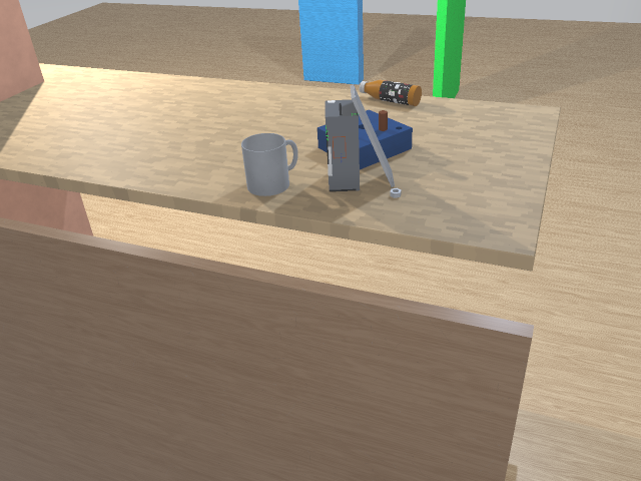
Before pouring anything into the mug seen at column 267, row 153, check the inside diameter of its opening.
8.2 cm

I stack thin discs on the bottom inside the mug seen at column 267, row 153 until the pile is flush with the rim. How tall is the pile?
8.8 cm

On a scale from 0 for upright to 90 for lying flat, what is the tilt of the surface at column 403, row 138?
0 degrees

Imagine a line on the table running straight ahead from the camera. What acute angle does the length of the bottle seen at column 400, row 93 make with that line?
54 degrees

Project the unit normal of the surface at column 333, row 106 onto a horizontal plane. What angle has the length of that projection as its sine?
0 degrees

